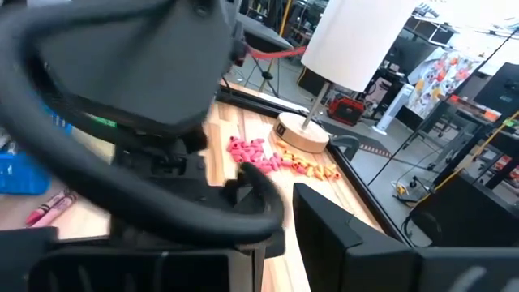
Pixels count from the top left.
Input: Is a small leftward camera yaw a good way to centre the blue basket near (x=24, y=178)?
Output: yes
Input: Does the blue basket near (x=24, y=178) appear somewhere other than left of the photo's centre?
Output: no
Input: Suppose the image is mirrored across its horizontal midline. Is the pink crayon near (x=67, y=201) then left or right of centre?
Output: left
